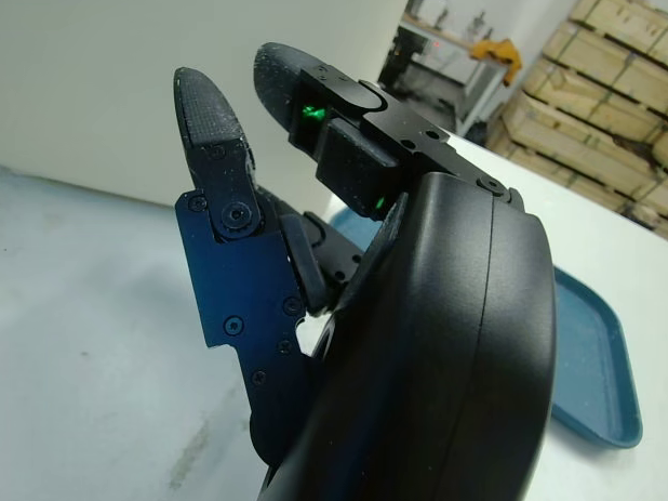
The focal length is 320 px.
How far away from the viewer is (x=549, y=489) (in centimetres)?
19.4

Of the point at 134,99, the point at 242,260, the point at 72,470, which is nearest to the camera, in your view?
the point at 242,260

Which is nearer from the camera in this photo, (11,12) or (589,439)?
(11,12)

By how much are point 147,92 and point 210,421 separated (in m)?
0.181

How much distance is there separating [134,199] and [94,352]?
0.114 metres

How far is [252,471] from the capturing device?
151mm

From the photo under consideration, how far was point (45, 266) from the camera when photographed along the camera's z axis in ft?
0.602

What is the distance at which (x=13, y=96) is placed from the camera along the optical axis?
17.5 centimetres

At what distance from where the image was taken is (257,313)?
7.4 centimetres

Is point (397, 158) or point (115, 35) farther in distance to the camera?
point (115, 35)

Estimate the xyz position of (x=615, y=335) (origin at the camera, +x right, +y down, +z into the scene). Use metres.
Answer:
(0.264, 0.080, 0.309)

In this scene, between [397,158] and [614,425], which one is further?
[614,425]

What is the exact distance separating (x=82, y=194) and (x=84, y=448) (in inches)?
6.66

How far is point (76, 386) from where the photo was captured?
15.0 centimetres

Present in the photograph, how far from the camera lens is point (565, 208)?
0.497 metres

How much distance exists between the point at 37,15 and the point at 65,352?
170 mm

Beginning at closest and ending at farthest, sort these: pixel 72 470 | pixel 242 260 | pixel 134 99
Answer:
pixel 242 260 < pixel 72 470 < pixel 134 99

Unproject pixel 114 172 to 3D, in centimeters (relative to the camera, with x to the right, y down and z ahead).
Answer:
(-14.7, -5.2, 21.1)

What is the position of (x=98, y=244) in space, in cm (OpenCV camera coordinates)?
(-15.1, -0.4, 20.3)

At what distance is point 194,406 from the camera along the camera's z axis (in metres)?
0.160

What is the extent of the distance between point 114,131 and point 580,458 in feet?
1.196

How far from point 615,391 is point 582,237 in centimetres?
24.5

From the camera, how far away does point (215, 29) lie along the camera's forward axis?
164 mm
